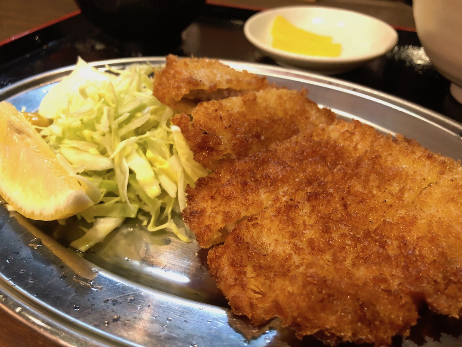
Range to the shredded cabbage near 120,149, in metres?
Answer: Approximately 0.207 metres.
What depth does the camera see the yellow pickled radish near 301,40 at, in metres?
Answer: Roughly 0.297 metres.
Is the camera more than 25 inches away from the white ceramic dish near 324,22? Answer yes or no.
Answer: no
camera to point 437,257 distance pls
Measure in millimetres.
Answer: The camera is 157 millimetres from point 437,257.
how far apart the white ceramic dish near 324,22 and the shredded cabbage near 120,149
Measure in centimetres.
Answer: That's roughly 18.9 centimetres.
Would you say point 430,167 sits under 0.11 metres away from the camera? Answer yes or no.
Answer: no
